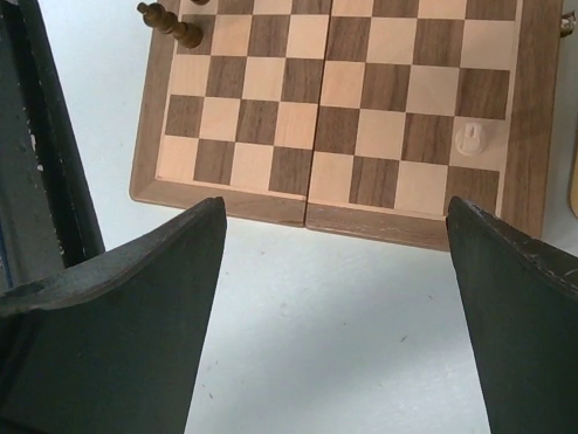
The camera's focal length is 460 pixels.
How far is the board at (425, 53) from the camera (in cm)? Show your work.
Real size ≈ 23.5 cm
Edges: (205, 35), (555, 65)
Apparent size = sqrt((555 - 205)^2 + (65 - 35)^2) = 351 px
Depth = focal length * real size / apparent size = 460 * 23.5 / 351 = 30.8 cm
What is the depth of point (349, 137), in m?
0.296
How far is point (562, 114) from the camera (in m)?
0.284
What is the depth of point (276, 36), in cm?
31.6
